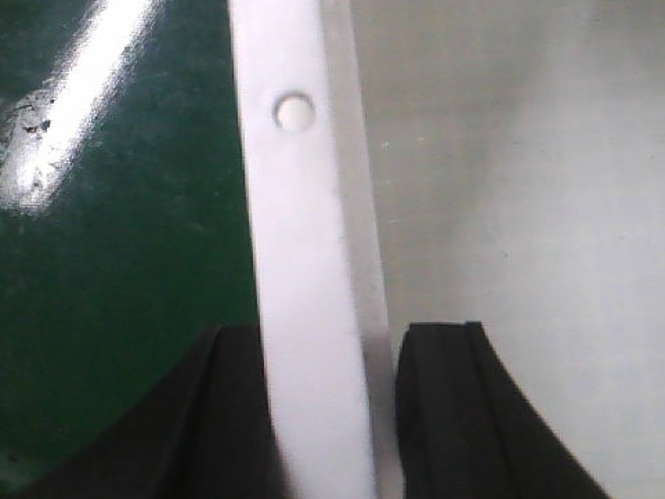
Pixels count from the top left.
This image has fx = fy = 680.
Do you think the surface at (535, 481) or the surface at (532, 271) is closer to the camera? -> surface at (535, 481)
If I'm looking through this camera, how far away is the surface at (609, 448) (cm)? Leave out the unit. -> 30.2
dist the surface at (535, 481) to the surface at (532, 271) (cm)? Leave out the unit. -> 24.8
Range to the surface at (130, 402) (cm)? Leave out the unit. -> 32.7
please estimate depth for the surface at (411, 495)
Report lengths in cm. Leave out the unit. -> 8.8
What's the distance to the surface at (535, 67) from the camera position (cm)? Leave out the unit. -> 32.4
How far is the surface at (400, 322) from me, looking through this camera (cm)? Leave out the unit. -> 30.8
